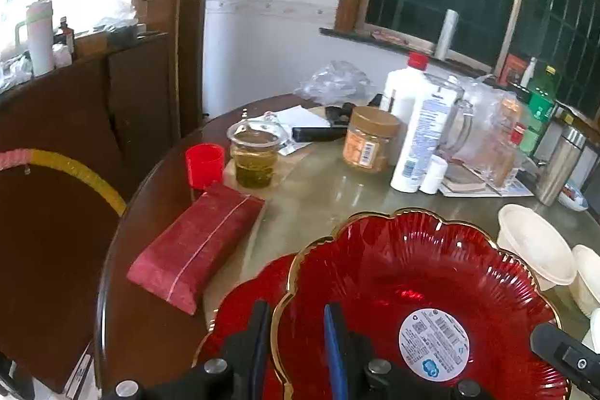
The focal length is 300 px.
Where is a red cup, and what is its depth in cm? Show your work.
Position in the image: (205, 157)
Edge pixels: (186, 166), (224, 166)
Span in the image = 224 - 186 = 38 px
Actual span ~ 5.1 cm
Distance from the camera = focal length * actual span / span in the image = 300 * 5.1 / 38 = 40.3 cm
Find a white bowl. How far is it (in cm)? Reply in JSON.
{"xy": [527, 233], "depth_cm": 34.7}
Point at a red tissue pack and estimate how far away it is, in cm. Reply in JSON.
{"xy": [184, 257], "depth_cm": 28.0}
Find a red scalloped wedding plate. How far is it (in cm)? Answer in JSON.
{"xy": [385, 268], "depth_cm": 15.9}
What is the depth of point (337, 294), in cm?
14.5
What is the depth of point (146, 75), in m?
1.030
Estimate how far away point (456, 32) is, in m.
1.204
